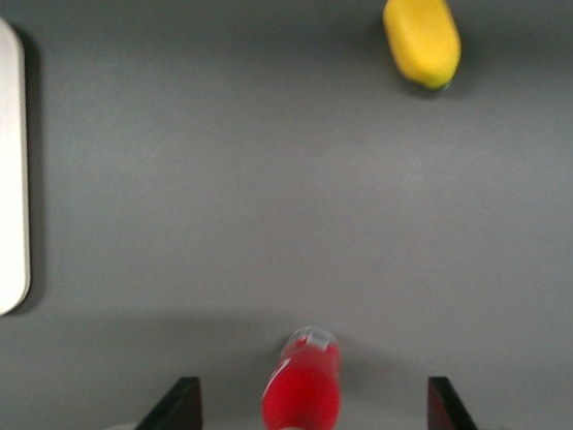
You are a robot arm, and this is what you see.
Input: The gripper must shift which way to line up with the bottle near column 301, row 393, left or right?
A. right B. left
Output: B.
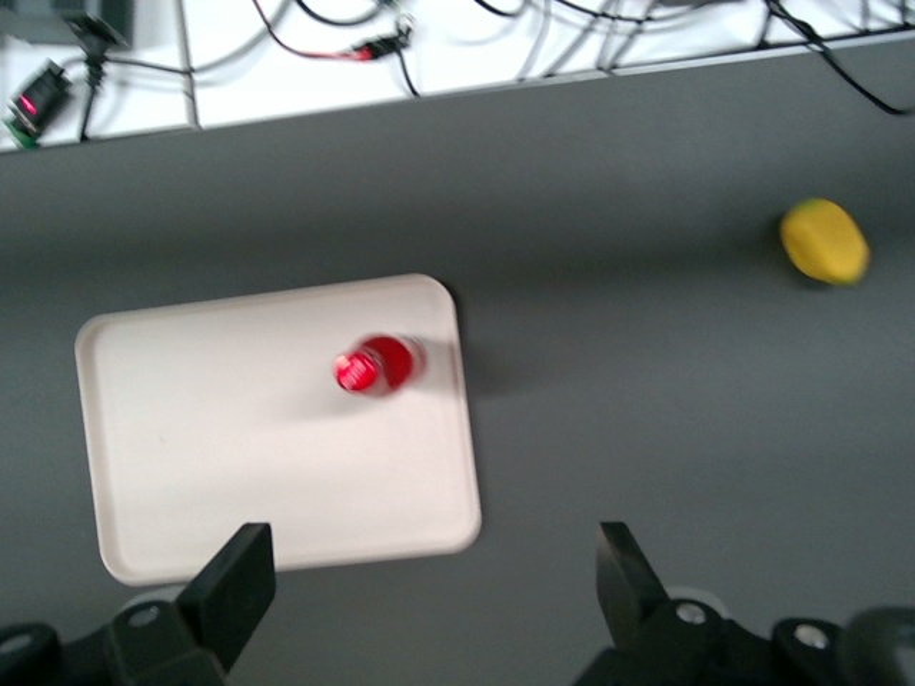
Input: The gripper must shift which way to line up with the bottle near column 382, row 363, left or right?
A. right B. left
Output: B.
